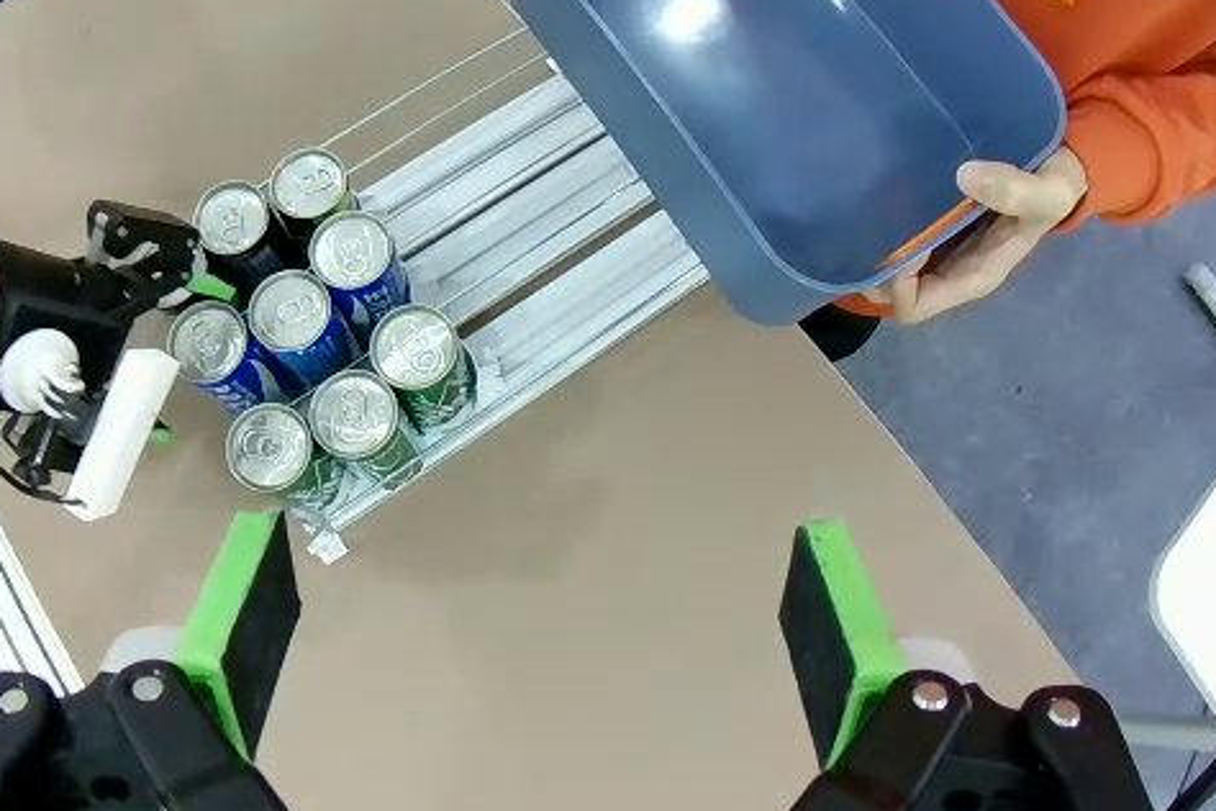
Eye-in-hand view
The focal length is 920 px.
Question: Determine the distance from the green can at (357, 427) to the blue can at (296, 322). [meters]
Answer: Approx. 0.076m.

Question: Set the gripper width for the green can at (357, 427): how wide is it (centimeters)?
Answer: Approx. 4.9cm.

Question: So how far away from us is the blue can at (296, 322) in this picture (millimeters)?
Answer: Approx. 540mm.

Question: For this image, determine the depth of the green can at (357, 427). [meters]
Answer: Approx. 0.516m.

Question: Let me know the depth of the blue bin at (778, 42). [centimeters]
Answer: Approx. 53.7cm.

